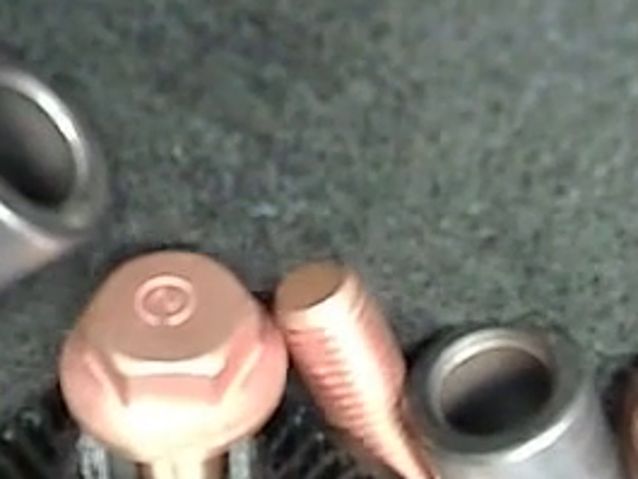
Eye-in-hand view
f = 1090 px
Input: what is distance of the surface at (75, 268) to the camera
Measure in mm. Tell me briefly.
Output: Its depth is about 108mm.
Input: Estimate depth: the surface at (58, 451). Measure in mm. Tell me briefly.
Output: Looks like 103mm.
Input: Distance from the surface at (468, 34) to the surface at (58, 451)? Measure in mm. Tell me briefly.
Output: Straight line: 54mm.
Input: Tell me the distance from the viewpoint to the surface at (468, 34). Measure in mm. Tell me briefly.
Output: I'd estimate 90mm.
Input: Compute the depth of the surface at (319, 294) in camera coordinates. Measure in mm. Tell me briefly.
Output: Around 103mm.
